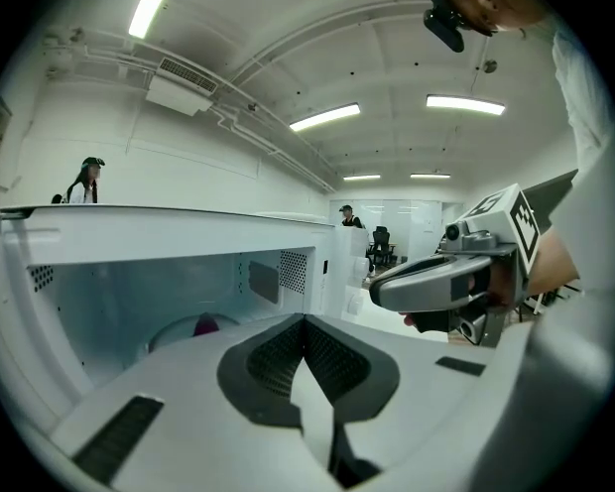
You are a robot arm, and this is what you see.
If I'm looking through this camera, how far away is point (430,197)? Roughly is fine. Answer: Roughly 4.5 m.
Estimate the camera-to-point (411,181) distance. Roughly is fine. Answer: 4.7 m, roughly.
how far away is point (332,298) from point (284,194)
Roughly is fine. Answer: They're about 4.2 m apart.
